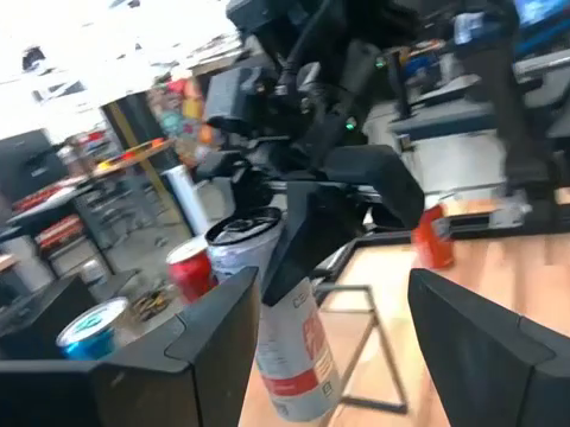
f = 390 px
Question: Which has more distance from the camera: the surface at (97, 290) or the surface at (316, 368)?
Answer: surface at (97, 290)

Question: how far away is the surface at (171, 100) from the camera in this shot
Answer in centimetres. Round it. Leave out the unit.
Answer: 565

Question: depth from camera for the surface at (130, 291)
Answer in centimetres. Round it. Leave out the unit.
Answer: 335

Question: What's the range from the camera to the surface at (7, 36) (centimetres)? Round it. Leave out the unit.
Answer: 462

